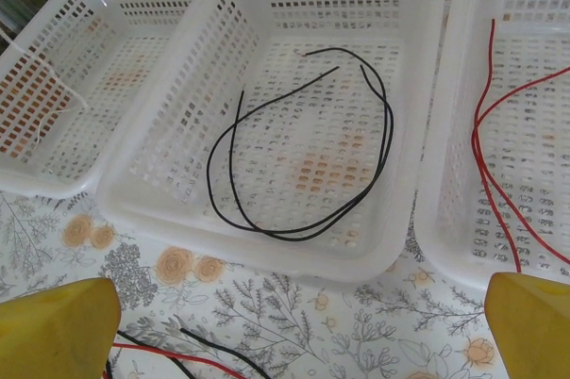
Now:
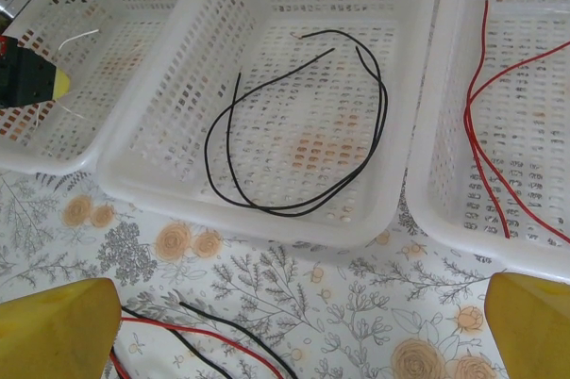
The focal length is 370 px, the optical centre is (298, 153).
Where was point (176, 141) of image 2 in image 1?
[178, 162]
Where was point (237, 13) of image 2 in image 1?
[240, 30]
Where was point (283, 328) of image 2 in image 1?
[287, 358]
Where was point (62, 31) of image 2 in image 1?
[65, 47]
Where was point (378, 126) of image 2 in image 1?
[384, 148]
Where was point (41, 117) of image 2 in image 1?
[42, 134]
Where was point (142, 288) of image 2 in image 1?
[143, 312]
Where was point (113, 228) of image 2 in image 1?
[113, 249]
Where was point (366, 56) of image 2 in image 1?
[371, 74]
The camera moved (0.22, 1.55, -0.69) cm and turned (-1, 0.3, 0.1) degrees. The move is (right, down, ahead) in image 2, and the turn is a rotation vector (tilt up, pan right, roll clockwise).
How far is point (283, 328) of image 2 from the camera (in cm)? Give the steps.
Same point in image 1: (287, 358)
Lens distortion: small
With the camera's turn undone = (287, 358) rotated by (1, -0.3, -0.1) degrees = (286, 350)
Disparity in y = 350 - 328 = 22 px
Pixels from centre = 350 - 153 = 197 px
Depth = (focal length × move down - pixels from centre × move ahead) / disparity = (370 × 1.55 - 197 × (-0.69)) / 22 = (573.5 - (-135.93)) / 22 = 709.43 / 22 = 32.2 cm
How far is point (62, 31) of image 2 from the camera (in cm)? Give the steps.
Same point in image 1: (65, 47)
Lens distortion: small
With the camera's turn undone = (65, 47) rotated by (1, -0.3, -0.1) degrees = (61, 40)
Disparity in y = 40 - 31 = 9 px, too small to triangulate
Depth ≈ 53.5 cm
